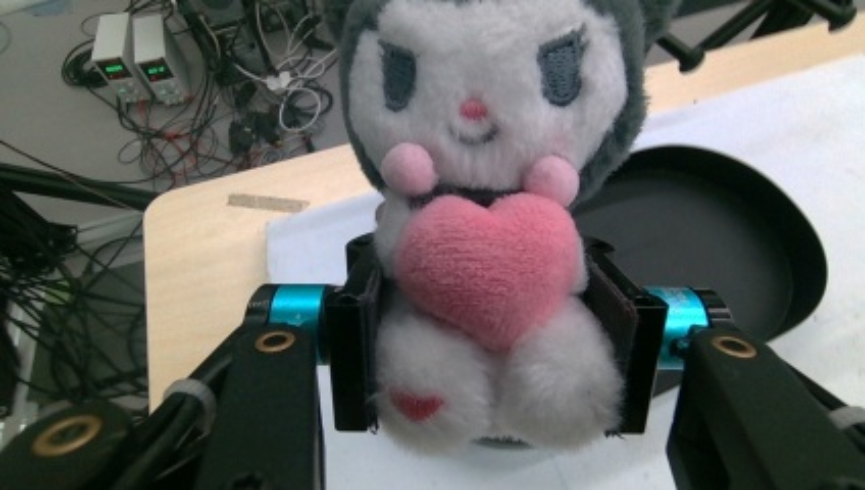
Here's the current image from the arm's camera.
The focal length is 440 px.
1. How wide must the gripper open to fit around the pink heart at (488, 260) (centimeters)?
It's about 2.3 cm across.
